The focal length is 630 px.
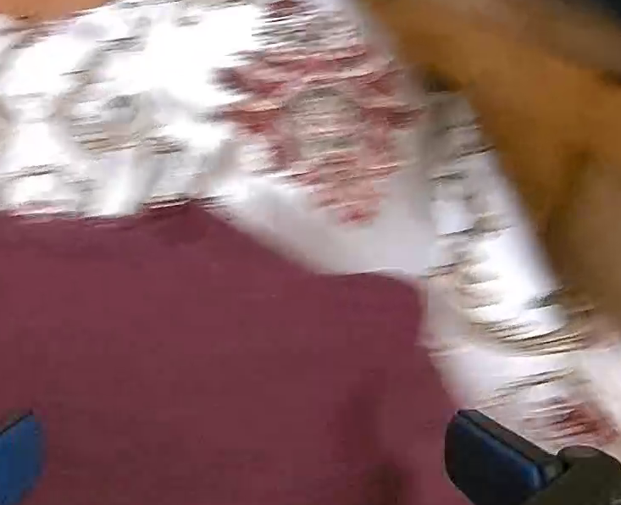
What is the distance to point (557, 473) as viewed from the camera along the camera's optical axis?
0.089 metres

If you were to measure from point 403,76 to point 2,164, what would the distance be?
0.306 meters

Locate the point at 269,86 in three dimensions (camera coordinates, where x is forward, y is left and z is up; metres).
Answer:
(0.408, 0.026, 0.111)

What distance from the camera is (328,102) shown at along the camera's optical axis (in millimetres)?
422

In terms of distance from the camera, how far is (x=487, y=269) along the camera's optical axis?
0.365 meters

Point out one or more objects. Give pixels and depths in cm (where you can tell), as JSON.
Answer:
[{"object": "floral satin bedspread", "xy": [154, 101], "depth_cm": 38.6}, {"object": "maroon knit garment", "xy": [103, 346]}]

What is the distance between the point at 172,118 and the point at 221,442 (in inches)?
9.01

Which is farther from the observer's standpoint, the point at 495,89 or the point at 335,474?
the point at 495,89

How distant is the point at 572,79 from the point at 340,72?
0.166m

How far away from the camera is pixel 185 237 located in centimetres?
30.7

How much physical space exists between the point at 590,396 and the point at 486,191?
0.597ft

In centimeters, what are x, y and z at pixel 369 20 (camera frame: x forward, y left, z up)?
(48.6, -5.1, 18.8)

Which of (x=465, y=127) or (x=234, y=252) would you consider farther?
(x=465, y=127)

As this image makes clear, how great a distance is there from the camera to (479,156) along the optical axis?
43.1 centimetres

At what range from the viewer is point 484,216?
0.397 meters

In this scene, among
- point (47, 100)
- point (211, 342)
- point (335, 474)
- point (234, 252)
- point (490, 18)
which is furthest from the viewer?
point (490, 18)

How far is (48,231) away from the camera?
0.941 ft

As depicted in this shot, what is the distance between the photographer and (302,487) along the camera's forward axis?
19.7 cm
